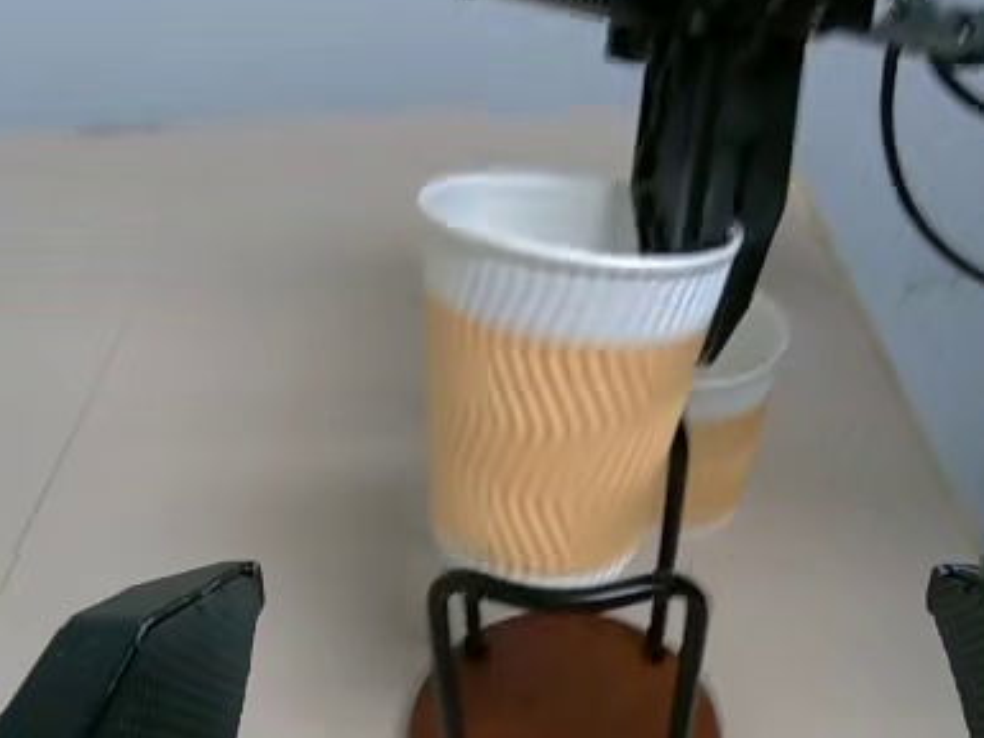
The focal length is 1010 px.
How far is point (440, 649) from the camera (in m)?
0.272
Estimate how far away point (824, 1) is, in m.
0.213
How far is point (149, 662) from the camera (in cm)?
7.4
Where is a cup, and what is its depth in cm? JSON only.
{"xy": [566, 333], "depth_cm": 21.9}
